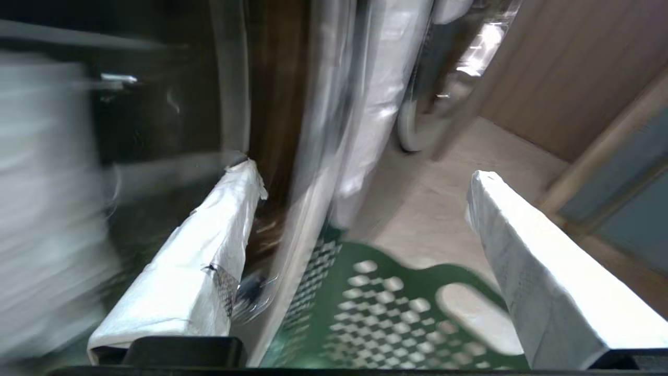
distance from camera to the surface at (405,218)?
93.1 cm
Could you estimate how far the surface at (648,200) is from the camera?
76.4 cm
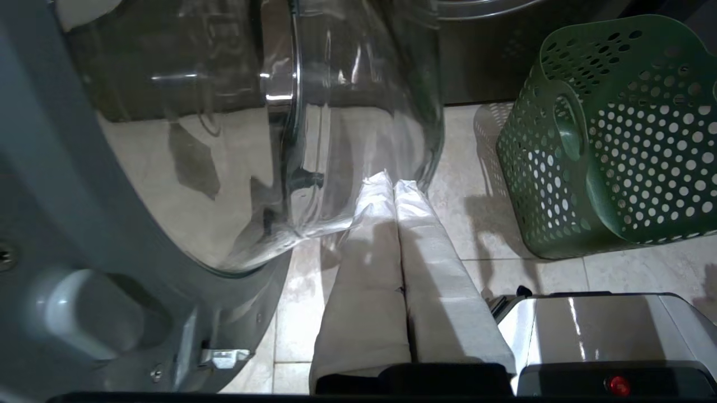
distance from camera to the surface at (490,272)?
78.1 cm
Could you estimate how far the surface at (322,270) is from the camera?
78.0 cm
